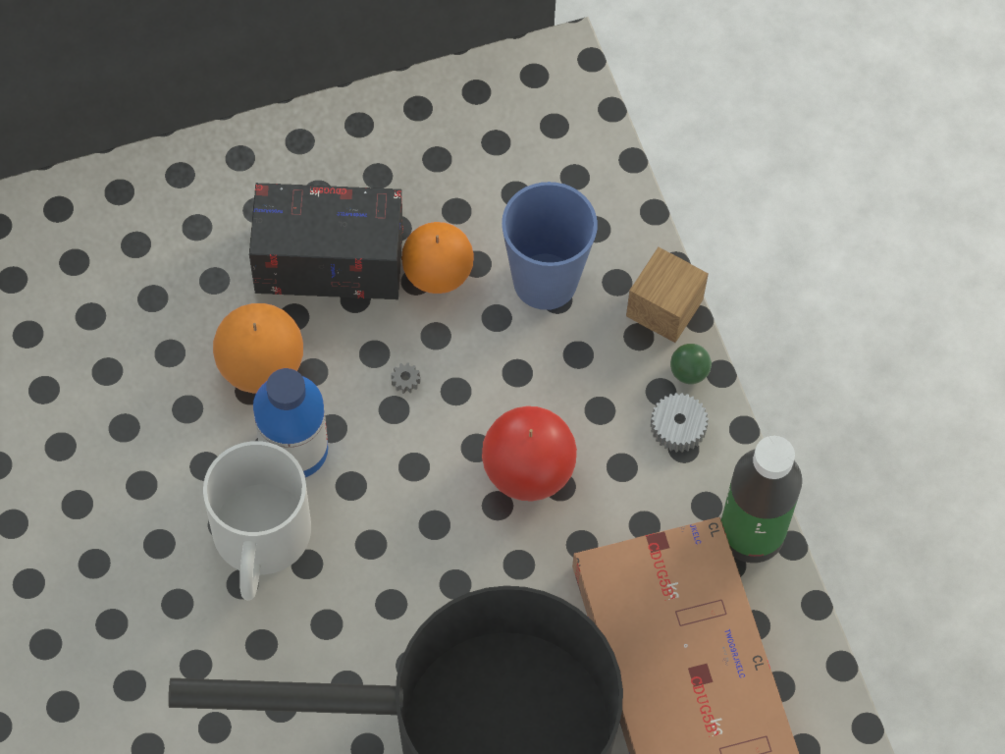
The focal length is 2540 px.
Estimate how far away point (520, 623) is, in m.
1.99
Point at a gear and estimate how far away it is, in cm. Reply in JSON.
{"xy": [403, 383], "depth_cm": 209.4}
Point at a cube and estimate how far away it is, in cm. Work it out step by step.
Position in the image: (666, 295)
Edges: (648, 328), (684, 261)
Span in pixels = √((684 − 648)² + (328 − 261)²) = 76 px
Actual span ≈ 6.5 cm
Depth = focal length × actual span / span in pixels = 2540 × 6.5 / 76 = 217.2 cm
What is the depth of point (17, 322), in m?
2.12
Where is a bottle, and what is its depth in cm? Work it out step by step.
Position in the image: (292, 417)
Edges: (276, 444), (319, 390)
Span in pixels = √((319 − 276)² + (444 − 390)²) = 69 px
Actual span ≈ 5.4 cm
Depth = focal length × actual span / span in pixels = 2540 × 5.4 / 69 = 198.8 cm
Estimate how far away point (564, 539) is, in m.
2.05
